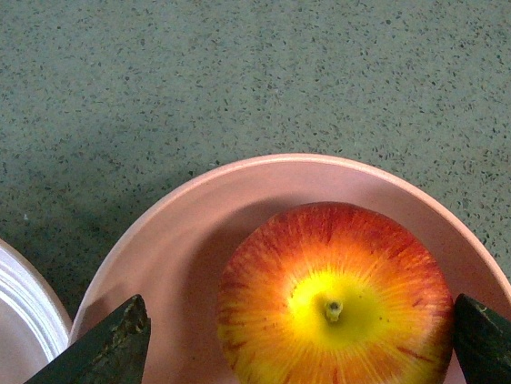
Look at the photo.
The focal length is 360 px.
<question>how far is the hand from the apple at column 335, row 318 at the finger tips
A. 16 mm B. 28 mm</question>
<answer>A</answer>
